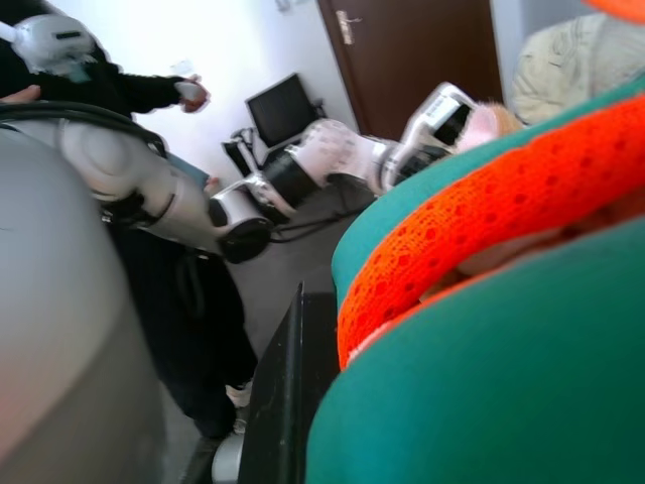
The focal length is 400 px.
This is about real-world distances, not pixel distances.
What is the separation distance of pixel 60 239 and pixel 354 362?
21.7 centimetres

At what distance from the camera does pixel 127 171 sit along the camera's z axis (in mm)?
314

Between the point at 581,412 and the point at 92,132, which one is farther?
the point at 92,132

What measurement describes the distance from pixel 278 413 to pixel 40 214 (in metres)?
0.207

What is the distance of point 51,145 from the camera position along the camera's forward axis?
0.265m

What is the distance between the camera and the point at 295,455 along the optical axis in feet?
0.205

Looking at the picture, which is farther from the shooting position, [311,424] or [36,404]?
[36,404]

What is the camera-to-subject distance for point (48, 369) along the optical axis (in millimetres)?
191

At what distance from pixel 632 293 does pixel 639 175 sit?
2.6 centimetres

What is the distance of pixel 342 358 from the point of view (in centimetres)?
7.0

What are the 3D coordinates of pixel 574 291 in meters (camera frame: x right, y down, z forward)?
(0.036, 0.007, 0.055)

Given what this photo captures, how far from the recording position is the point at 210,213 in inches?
15.90

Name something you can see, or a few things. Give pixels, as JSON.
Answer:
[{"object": "brown door", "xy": [424, 49]}, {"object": "dark monitor", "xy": [280, 108]}]

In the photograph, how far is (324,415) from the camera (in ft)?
0.198

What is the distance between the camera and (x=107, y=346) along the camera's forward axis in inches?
8.87

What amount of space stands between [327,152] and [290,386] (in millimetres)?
363

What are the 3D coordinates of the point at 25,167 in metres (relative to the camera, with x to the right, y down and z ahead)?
(-0.165, -0.042, 0.222)

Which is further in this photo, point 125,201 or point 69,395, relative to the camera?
point 125,201
